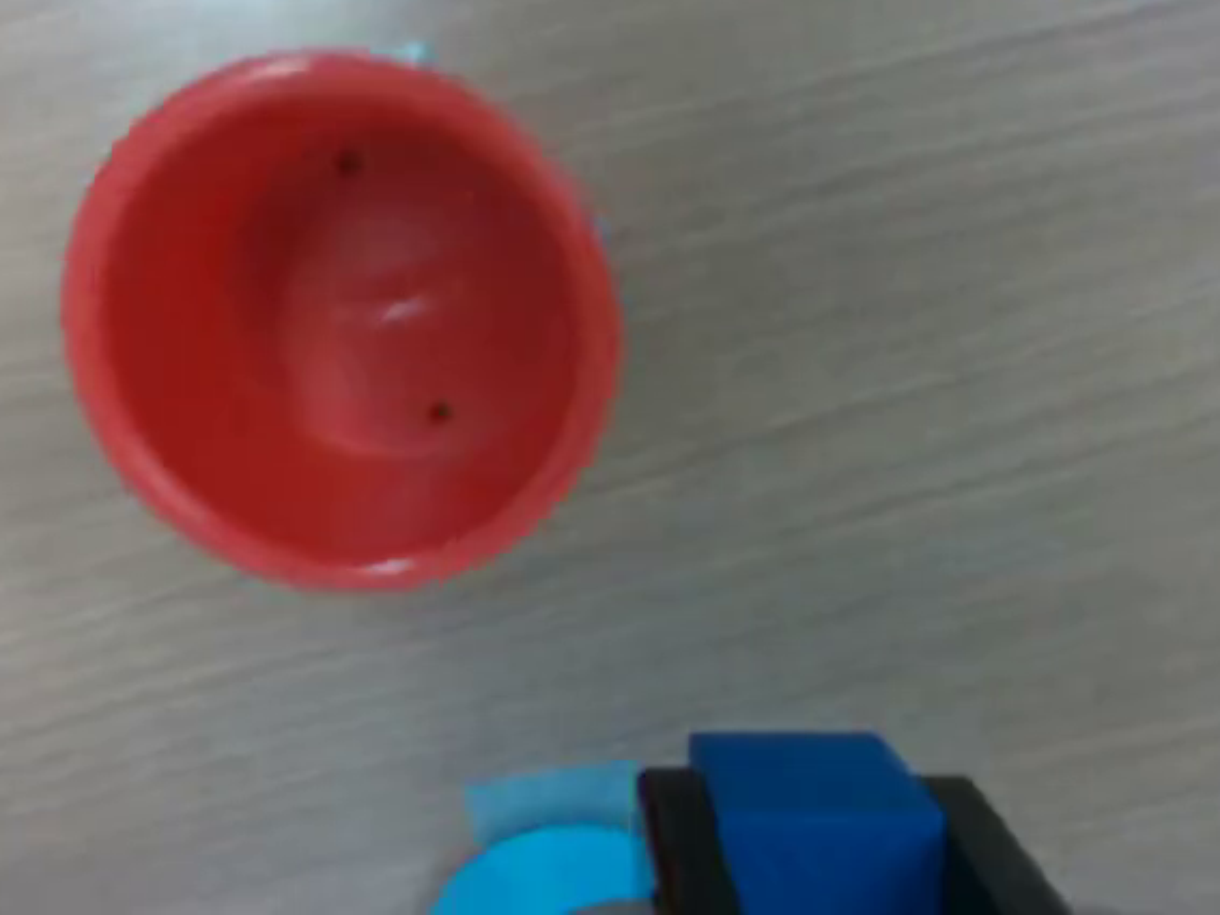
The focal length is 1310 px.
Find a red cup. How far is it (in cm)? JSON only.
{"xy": [343, 311], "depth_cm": 29.6}
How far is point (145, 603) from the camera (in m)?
0.317
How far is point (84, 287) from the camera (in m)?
0.222
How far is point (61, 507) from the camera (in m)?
0.313
